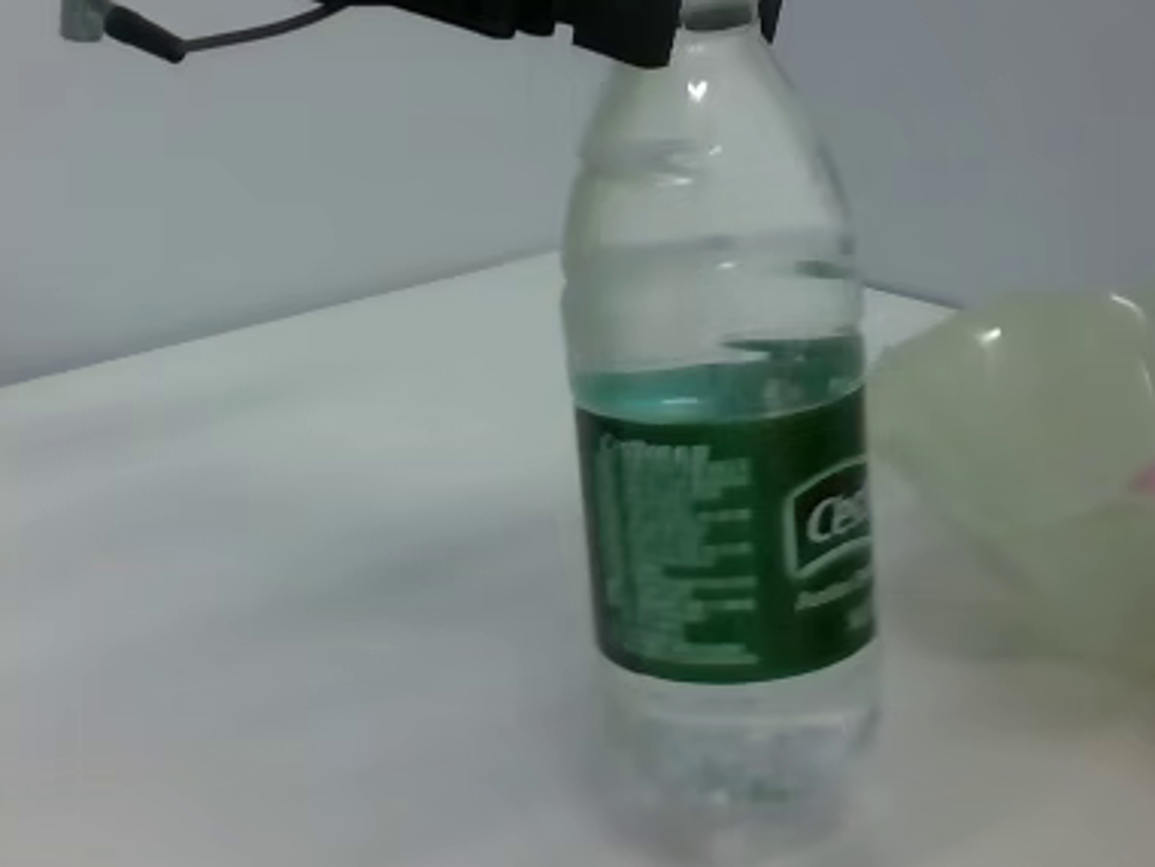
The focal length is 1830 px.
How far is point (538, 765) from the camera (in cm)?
44.7
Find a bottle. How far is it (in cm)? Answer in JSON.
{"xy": [707, 241], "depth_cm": 36.3}
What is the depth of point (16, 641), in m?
0.565
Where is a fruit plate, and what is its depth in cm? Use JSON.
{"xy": [1026, 416], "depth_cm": 55.2}
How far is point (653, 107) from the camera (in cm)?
36.9
